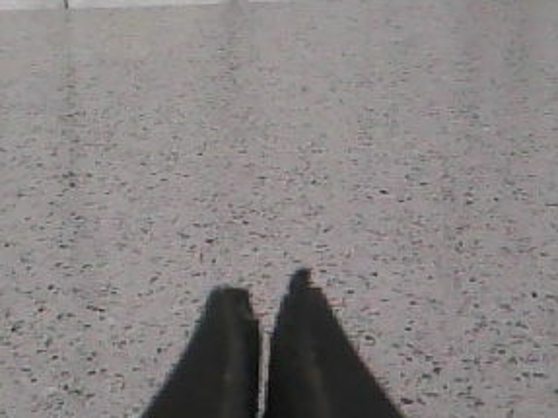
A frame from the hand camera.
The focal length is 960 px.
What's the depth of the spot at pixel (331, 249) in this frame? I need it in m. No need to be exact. 0.33
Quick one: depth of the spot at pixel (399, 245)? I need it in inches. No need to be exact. 13
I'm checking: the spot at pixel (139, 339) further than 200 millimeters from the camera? Yep
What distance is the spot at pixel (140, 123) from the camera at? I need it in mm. 432
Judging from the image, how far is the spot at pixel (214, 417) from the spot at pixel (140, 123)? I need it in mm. 355
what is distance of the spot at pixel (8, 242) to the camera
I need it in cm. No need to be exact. 34
